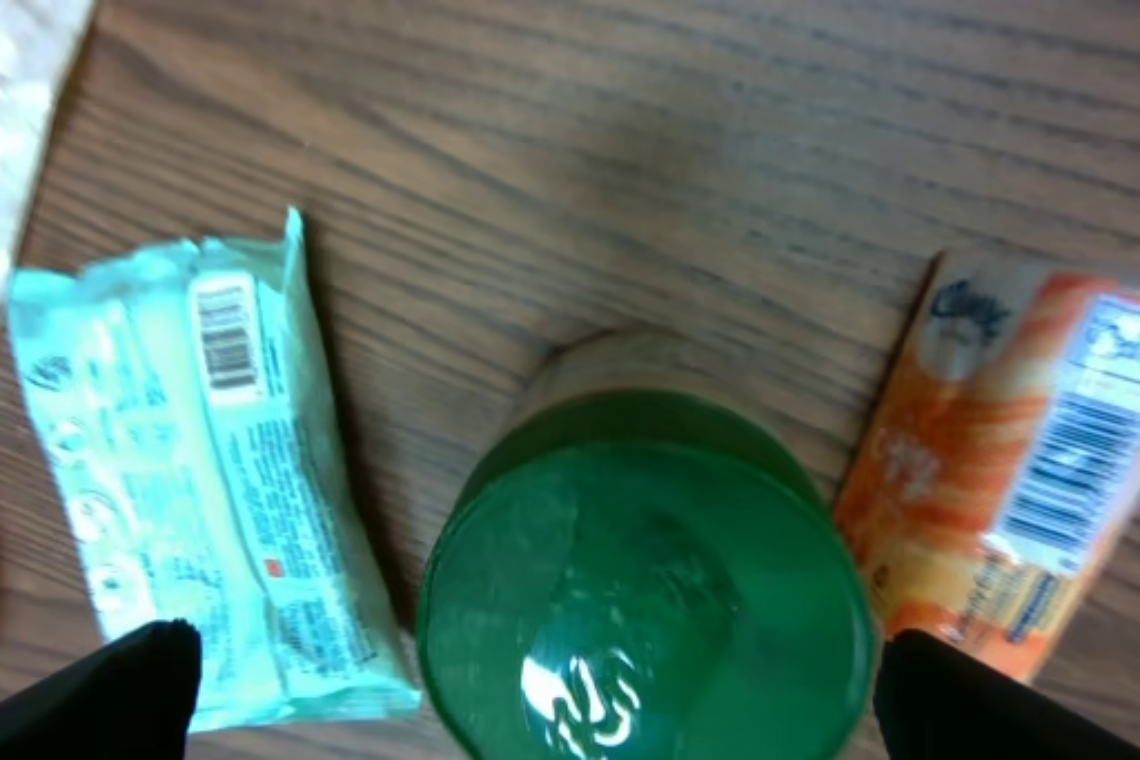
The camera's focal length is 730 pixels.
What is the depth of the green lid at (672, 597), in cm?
10.0
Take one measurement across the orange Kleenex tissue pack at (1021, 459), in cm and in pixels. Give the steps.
True size ≈ 5.0 cm
Edge pixels: (883, 402), (1134, 507)
Apparent size = √((1134 − 883)² + (507 − 402)²) = 272 px
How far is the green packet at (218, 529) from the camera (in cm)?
18.9
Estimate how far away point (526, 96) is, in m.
0.165
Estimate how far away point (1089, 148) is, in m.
0.152
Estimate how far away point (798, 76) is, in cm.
15.6
